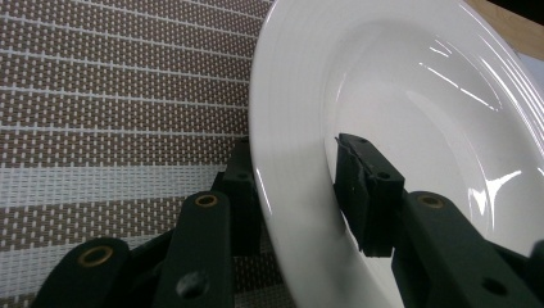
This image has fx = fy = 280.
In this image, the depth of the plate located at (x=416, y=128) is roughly 0.16 metres.
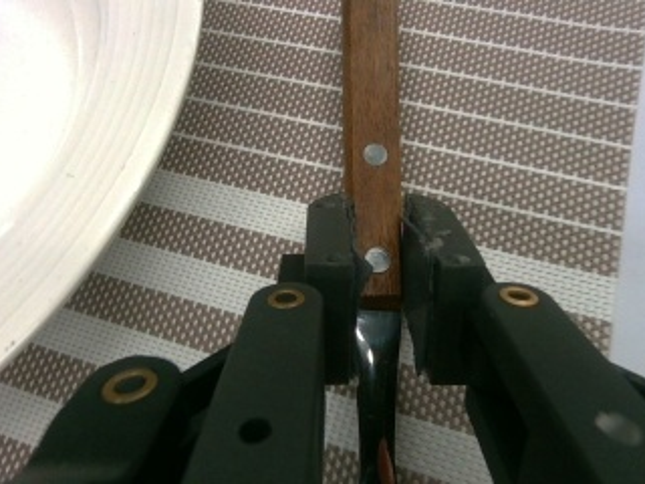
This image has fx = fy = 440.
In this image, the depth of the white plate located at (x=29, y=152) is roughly 0.13 metres.
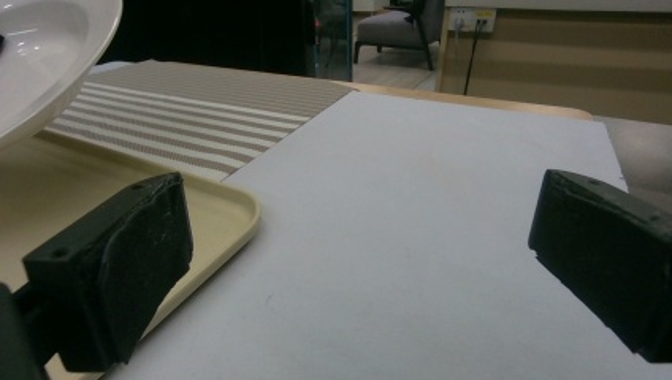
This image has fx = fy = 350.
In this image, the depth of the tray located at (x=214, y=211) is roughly 0.24 metres.
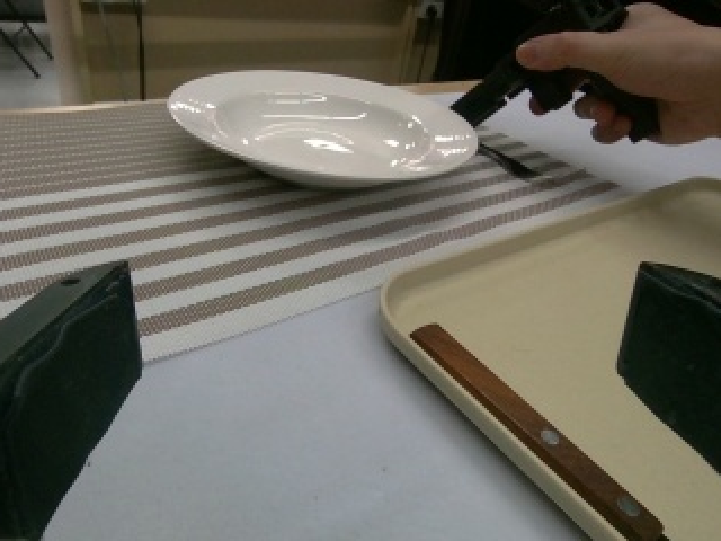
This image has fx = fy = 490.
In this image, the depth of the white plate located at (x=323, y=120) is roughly 0.40 metres.
